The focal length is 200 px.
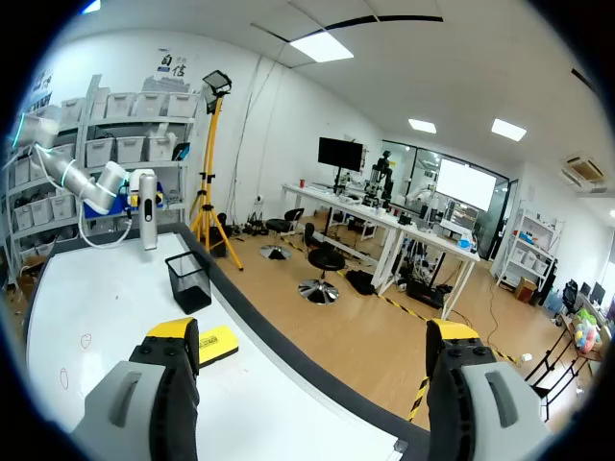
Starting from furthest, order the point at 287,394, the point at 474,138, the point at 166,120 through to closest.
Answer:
the point at 474,138
the point at 166,120
the point at 287,394

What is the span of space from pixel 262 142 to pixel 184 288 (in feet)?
9.213

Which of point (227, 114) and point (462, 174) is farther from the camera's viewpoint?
point (227, 114)

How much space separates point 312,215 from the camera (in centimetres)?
409.6

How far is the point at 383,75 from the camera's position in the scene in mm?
2178

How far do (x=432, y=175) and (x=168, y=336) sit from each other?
5887mm

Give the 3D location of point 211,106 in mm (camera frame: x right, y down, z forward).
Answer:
(-1073, -1373, 1640)

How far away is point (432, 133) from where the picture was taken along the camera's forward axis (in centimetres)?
385.2

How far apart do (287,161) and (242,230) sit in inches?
52.91

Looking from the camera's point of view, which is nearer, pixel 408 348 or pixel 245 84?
pixel 408 348

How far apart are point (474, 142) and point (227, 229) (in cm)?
516.3

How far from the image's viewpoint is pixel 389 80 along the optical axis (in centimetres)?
226.8

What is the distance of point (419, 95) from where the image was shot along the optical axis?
2.406 m

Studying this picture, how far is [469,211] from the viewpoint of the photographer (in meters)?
1.534

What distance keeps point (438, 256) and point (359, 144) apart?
7.323 ft

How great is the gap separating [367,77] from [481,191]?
2410mm

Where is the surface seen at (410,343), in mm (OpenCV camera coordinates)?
(781, 862, 1310)

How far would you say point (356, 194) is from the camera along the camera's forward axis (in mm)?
2154

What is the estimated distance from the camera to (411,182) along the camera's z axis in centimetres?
502.8

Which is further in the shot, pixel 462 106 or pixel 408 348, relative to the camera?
pixel 462 106

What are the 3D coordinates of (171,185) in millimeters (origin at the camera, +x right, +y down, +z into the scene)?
(-1582, -552, 1824)

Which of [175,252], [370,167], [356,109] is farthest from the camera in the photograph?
[370,167]

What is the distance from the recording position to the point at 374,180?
329.0 centimetres
